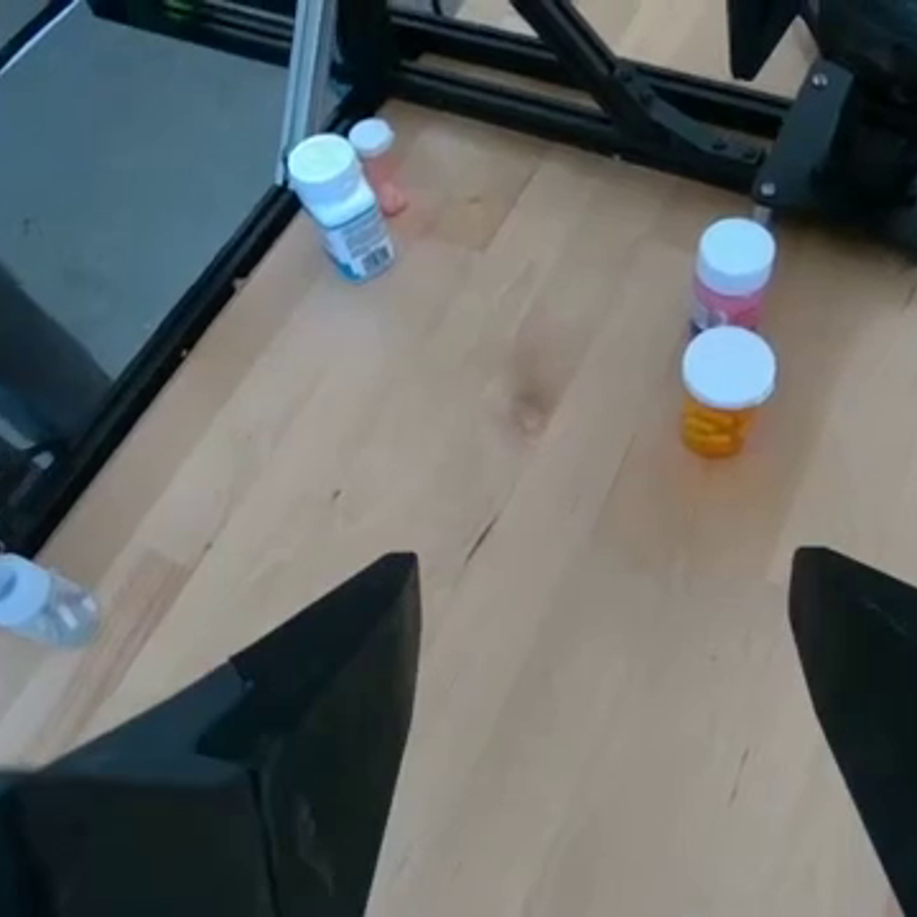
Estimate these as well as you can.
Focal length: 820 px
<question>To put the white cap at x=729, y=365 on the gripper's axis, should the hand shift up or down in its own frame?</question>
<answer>Down.</answer>
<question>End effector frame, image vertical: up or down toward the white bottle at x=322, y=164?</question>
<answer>Up.</answer>
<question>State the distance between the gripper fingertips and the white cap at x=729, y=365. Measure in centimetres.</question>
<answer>Approx. 31.3 cm.</answer>
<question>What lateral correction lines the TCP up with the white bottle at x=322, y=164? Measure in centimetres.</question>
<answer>Left: 13.5 cm.</answer>
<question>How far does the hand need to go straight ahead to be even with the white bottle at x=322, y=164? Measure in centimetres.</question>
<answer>Approx. 40.4 cm.</answer>
